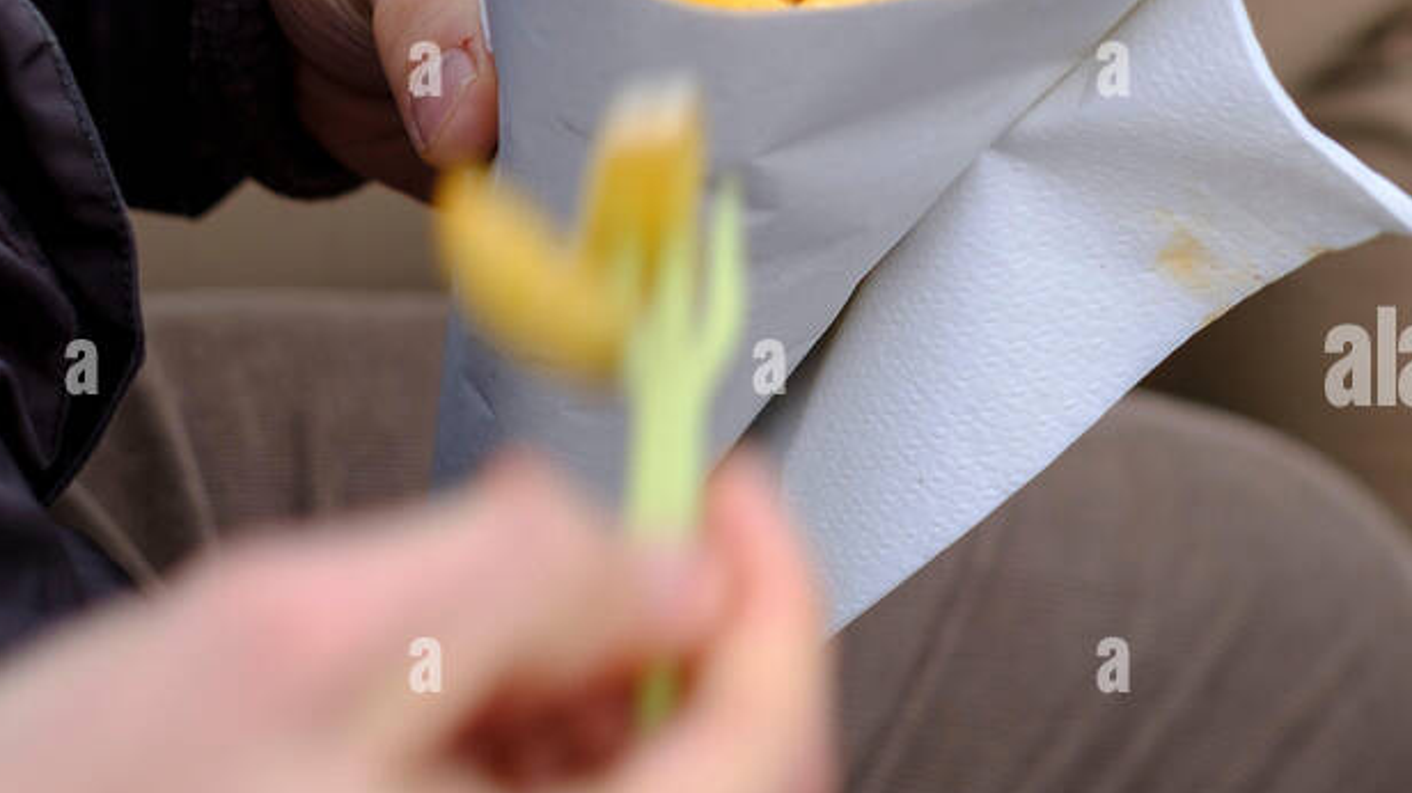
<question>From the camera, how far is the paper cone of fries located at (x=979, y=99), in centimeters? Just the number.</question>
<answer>84.5</answer>
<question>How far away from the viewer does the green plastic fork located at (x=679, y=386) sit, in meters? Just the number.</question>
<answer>0.652</answer>
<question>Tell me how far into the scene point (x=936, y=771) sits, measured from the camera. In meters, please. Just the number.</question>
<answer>1.001</answer>
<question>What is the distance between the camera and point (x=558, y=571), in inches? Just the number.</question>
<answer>24.8</answer>
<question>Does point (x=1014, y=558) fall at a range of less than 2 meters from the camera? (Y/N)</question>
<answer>Y.</answer>
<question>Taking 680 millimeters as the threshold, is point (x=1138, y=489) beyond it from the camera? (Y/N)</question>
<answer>Y.</answer>
